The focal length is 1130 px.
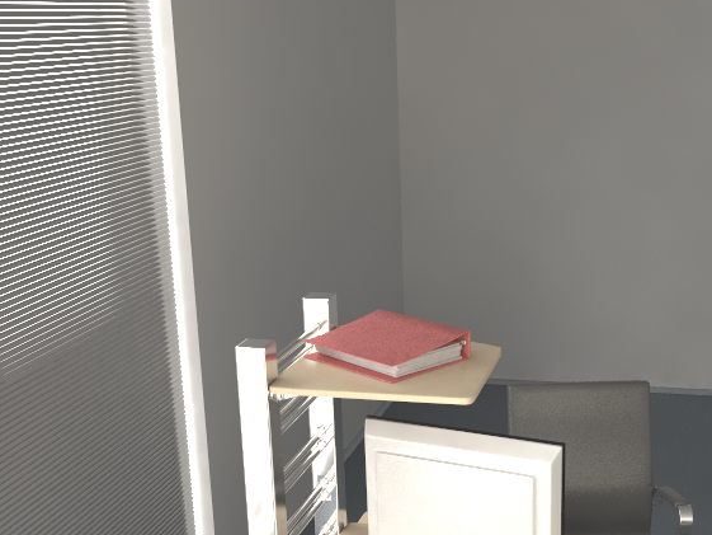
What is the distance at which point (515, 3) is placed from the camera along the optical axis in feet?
22.0

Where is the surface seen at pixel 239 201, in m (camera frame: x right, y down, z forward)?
(-0.47, -0.27, 4.61)

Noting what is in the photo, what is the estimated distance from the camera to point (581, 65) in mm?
6657

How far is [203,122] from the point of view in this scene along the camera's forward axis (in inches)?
168

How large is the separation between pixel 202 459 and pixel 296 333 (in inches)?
42.7

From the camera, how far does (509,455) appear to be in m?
2.61

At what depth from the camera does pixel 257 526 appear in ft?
8.67

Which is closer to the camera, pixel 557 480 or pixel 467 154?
pixel 557 480

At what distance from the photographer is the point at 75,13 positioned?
3525mm

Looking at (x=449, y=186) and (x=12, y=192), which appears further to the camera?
(x=449, y=186)

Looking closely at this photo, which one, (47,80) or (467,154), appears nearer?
(47,80)

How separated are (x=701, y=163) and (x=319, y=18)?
2.49m

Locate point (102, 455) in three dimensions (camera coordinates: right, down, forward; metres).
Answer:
(-0.84, 0.62, 3.70)

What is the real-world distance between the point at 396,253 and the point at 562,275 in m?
1.04

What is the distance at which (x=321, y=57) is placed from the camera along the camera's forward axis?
558 cm

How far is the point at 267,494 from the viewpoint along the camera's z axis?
2.62 metres

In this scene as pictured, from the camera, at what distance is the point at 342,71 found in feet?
19.4

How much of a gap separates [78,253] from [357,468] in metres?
2.74

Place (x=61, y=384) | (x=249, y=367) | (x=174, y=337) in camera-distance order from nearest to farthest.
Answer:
1. (x=249, y=367)
2. (x=61, y=384)
3. (x=174, y=337)

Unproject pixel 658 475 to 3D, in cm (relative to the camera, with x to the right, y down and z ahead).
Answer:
(153, 106, 563)

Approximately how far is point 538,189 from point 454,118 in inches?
26.4

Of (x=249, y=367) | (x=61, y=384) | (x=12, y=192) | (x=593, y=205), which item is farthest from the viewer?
(x=593, y=205)

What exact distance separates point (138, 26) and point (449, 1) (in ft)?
10.7
